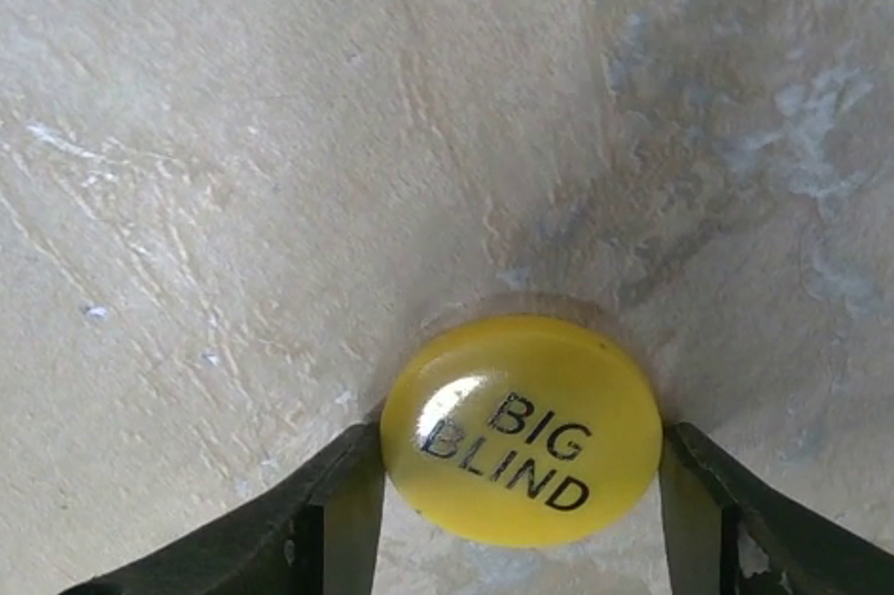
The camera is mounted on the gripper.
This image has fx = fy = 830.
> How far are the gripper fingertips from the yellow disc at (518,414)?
approx 1.3 centimeters
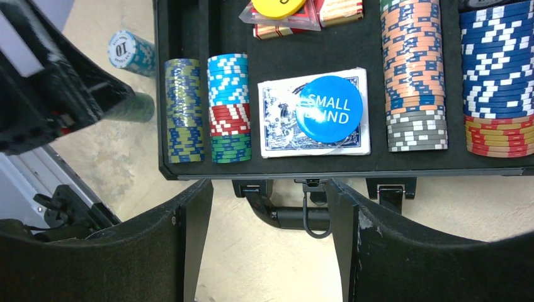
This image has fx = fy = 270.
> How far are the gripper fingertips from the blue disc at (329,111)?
approx 8.3 centimeters
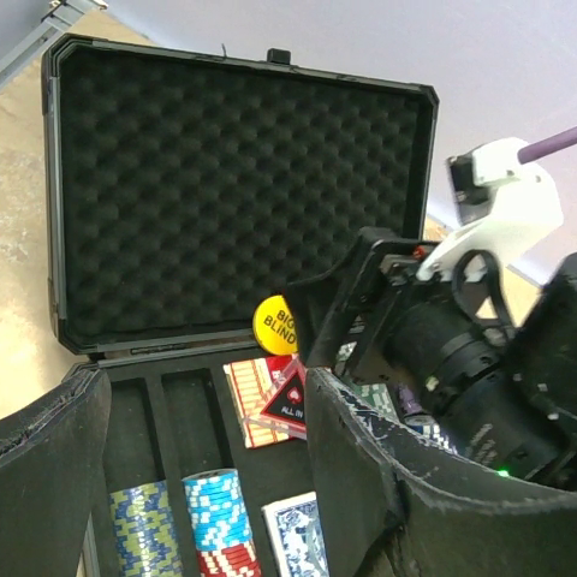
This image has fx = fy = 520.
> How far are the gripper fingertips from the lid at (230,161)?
approx 28.8 centimeters
